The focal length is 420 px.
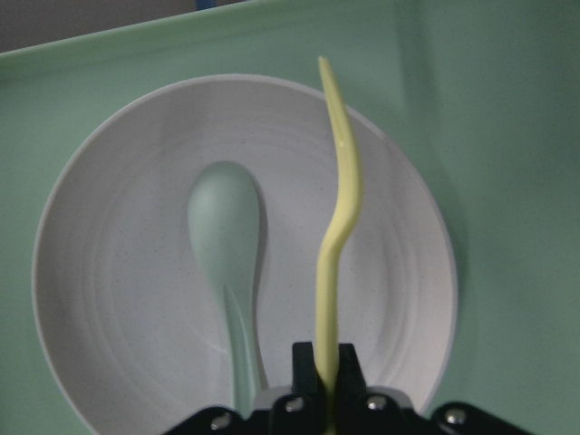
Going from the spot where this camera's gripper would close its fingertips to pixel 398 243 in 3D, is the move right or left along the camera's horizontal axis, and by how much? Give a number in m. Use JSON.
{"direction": "right", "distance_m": 0.037}

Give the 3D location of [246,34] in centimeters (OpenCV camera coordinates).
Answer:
(-2.1, -8.9, 20.3)

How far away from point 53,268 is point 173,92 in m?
0.10

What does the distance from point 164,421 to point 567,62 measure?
9.89 inches

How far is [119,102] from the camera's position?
0.700 ft

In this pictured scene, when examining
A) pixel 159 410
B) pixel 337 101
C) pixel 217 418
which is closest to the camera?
pixel 217 418

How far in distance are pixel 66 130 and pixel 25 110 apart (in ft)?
0.08

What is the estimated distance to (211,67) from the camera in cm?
20.6

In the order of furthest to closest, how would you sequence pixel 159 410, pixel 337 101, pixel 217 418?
1. pixel 159 410
2. pixel 337 101
3. pixel 217 418

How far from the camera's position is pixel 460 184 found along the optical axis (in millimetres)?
195

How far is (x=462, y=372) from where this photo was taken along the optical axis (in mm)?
199

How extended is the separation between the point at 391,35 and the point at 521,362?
16.4cm

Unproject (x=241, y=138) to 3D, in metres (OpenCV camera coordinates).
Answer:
(-0.023, -0.038, 0.198)

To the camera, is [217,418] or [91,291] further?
[91,291]

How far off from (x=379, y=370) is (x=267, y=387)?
5.4 centimetres

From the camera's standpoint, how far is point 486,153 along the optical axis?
0.633 feet

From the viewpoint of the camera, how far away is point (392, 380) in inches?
7.53

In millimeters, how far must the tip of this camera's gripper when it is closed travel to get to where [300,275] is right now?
52

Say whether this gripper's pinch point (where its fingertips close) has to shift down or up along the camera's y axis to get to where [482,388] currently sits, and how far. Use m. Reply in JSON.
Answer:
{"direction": "down", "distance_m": 0.022}

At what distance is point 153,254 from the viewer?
209 millimetres

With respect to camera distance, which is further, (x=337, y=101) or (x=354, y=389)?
(x=337, y=101)

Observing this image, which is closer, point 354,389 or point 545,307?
point 354,389

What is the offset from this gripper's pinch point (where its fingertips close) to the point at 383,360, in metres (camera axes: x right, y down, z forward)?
(0.031, 0.008, 0.035)

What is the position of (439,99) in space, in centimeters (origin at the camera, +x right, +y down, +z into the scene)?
(6.9, -5.5, 19.4)

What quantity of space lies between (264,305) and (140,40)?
0.14 metres

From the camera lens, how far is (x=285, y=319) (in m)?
0.20

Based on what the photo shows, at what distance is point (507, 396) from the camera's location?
197mm
